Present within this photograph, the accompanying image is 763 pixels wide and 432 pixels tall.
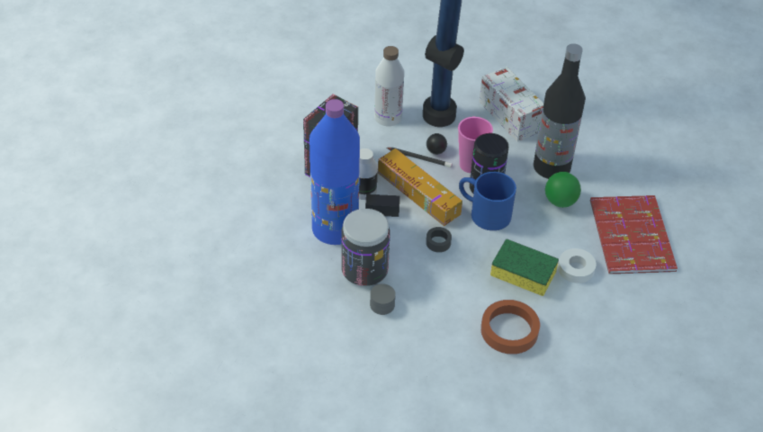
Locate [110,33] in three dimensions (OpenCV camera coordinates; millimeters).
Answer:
(-599, -402, 2582)

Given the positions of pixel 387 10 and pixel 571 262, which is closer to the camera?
pixel 571 262

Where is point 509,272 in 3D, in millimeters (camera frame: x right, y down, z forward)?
(231, 102, 2111)

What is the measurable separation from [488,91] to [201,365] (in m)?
0.846

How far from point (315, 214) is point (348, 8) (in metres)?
0.700

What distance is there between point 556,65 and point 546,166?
0.350m

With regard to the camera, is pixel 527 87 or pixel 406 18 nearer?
pixel 527 87

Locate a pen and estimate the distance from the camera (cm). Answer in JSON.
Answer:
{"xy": [422, 157], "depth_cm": 233.5}

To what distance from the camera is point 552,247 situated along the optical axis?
2.195 m

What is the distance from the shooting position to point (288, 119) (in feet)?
7.911

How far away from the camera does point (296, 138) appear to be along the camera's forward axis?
2374mm

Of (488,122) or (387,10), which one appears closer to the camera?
(488,122)

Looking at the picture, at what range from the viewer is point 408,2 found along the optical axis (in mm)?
2686

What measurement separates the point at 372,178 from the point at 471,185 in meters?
0.198

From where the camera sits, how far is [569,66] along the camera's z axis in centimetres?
213.1

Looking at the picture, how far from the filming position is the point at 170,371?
1.983 m

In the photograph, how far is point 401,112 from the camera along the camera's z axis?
240.3 centimetres

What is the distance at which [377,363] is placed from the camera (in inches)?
78.98

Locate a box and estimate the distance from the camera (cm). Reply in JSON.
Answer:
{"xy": [511, 103], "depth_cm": 235.5}
